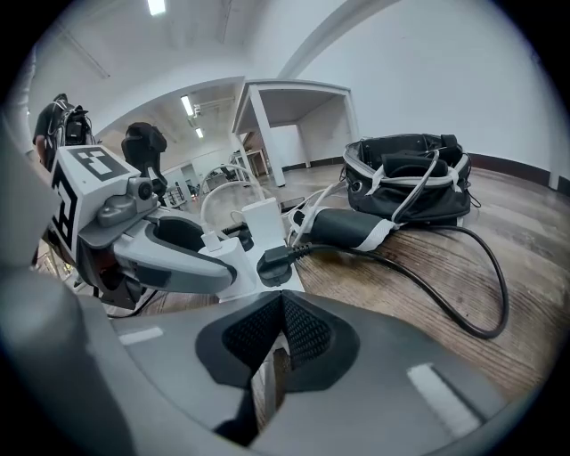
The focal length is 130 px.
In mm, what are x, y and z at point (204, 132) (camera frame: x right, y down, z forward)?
(-3368, -3955, 4509)

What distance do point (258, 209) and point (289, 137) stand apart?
2501 mm

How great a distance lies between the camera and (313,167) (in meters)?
1.70

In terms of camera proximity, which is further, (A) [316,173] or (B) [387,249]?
(A) [316,173]

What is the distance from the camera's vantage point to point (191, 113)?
316.4 centimetres

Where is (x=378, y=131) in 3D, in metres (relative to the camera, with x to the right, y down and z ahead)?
(0.847, -0.854, 0.920)

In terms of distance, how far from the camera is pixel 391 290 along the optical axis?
11.3 centimetres

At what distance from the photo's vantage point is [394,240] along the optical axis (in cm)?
17.3

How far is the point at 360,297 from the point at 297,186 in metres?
0.73

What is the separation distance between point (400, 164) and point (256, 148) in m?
4.35

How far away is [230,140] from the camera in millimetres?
5023

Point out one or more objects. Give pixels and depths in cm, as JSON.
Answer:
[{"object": "black bag", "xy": [405, 174], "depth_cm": 16.5}, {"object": "taller white adapter", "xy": [263, 223], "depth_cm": 20.1}]

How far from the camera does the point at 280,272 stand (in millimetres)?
141

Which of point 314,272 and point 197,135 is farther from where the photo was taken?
point 197,135

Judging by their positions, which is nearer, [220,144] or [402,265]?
[402,265]

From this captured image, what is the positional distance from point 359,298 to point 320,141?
194.9 centimetres

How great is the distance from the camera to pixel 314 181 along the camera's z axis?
2.623 ft

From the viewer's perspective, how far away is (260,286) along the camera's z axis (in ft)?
0.49
